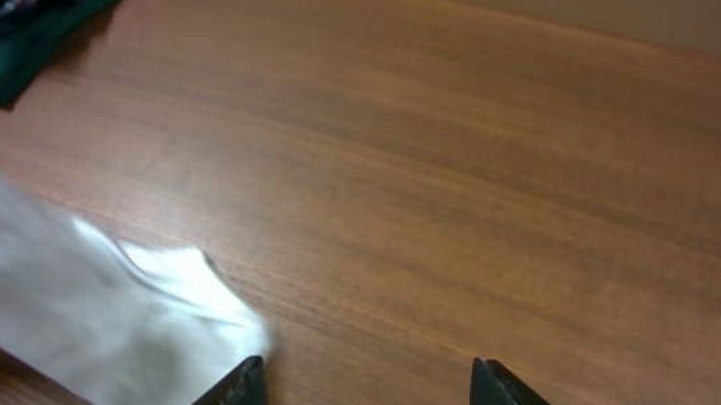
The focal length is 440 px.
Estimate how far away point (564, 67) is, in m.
0.44
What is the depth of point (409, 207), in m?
0.36
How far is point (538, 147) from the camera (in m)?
0.39
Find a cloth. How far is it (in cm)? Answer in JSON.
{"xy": [116, 312], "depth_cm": 31.9}
